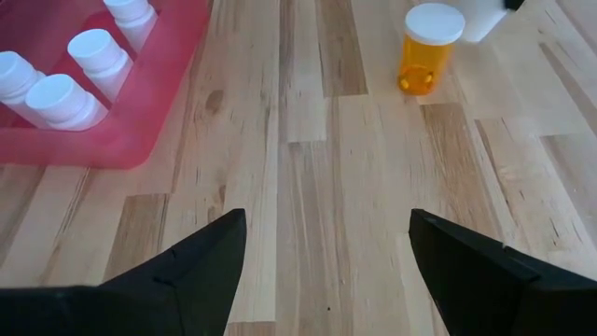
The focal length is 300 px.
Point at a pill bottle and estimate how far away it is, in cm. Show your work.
Pixel: (434, 21)
Endpoints: (404, 46), (451, 52)
Size in pixels = sqrt((451 - 404)^2 + (52 - 46)^2) = 47 px
Real size: about 3.7 cm
Depth = focal length * real size / size in pixels = 300 * 3.7 / 47 = 23.6 cm
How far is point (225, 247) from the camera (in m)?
0.083
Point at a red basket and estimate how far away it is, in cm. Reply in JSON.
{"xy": [40, 22], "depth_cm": 35.1}
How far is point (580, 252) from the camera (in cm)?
20.6
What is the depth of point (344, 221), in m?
0.232
